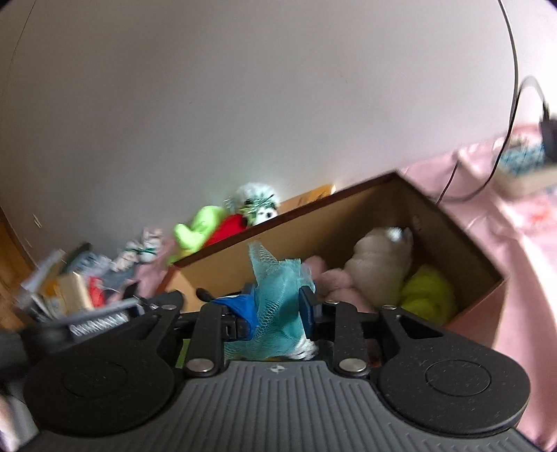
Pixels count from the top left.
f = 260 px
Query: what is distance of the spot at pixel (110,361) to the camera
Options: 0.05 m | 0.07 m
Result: 0.05 m
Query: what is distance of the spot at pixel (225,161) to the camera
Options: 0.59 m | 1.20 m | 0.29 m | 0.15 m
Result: 0.59 m
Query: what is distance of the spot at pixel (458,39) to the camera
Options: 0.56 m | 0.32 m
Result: 0.32 m
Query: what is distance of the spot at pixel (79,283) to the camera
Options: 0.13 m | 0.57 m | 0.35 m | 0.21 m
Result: 0.57 m
